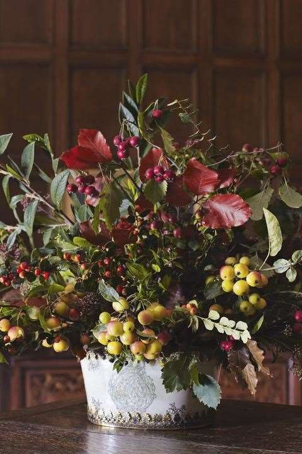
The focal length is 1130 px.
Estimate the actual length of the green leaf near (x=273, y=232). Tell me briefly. Around 0.08 metres long.
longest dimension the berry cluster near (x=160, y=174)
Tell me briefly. About 0.05 metres.
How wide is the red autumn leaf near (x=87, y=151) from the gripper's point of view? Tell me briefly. Around 0.07 metres, I'd say.
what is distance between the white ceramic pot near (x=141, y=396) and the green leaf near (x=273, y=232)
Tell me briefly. Estimated: 0.41 metres.
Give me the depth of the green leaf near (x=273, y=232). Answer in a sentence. That's 2.06 metres.
